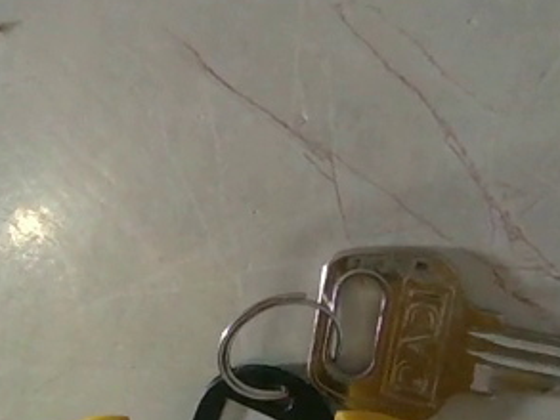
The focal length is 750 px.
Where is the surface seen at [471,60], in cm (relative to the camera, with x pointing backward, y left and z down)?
(-10.0, -2.5, -2.0)

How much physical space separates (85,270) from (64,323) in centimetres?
1.0

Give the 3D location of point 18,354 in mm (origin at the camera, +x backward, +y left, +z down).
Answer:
(-121, 43, 24)

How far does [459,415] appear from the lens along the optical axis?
0.110 m

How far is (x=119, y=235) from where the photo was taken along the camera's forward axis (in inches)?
4.48

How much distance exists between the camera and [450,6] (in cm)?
9.9

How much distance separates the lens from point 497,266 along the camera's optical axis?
105mm

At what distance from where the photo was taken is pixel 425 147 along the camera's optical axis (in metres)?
0.103

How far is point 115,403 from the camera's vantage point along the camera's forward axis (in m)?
0.120

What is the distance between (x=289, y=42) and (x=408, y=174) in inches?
0.96

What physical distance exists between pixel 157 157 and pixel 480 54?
4.7 centimetres

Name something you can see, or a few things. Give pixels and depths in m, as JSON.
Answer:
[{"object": "single key", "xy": [515, 361], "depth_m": 0.106}]

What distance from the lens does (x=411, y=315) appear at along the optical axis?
10.6cm

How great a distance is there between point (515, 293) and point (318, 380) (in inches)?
1.20

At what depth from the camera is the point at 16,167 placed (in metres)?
0.115
